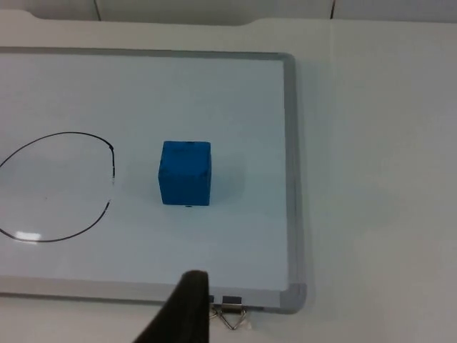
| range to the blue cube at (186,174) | 0.426 meters. |
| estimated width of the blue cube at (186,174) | 0.052 meters. |
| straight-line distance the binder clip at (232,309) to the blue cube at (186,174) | 0.135 meters. |
